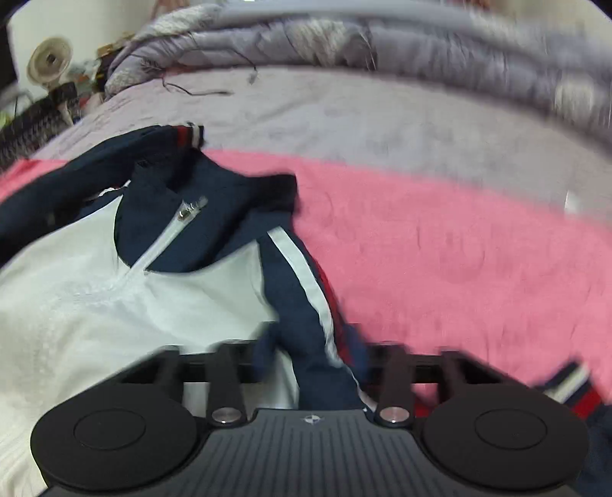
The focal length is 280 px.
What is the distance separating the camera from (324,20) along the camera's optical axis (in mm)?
497

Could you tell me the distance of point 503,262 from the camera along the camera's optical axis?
0.205 metres

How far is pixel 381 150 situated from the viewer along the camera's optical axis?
327 millimetres

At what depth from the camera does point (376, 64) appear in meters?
0.529

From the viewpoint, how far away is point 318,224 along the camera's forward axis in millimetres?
236

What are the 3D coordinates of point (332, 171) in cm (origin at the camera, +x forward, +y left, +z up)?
(29.2, -2.2, 9.7)

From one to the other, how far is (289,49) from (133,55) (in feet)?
1.948

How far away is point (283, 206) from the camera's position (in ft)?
0.736

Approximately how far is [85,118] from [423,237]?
937 mm

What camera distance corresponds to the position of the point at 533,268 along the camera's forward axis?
0.651ft

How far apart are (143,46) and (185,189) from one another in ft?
2.908

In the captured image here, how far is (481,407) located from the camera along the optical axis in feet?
0.171

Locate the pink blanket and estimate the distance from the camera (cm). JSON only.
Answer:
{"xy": [439, 244], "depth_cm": 22.1}

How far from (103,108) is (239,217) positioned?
0.838 metres

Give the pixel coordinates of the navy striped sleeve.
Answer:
(306, 290)

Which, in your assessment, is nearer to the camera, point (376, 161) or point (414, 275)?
point (414, 275)

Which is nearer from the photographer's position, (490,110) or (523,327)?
(523,327)

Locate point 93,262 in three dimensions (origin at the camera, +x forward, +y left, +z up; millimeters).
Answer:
(160, 155, 1)

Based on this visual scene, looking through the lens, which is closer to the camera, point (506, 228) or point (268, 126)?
point (506, 228)
